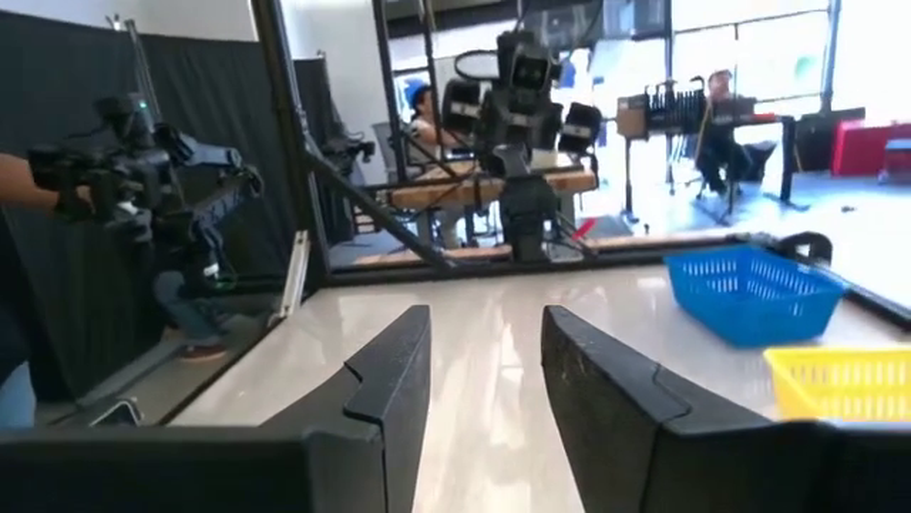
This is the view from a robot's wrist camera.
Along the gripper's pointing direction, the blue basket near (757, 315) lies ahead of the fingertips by 298 mm.
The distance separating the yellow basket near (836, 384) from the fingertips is 363 mm.
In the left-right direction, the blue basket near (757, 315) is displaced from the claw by 280 mm right.
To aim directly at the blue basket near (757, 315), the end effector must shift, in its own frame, down.
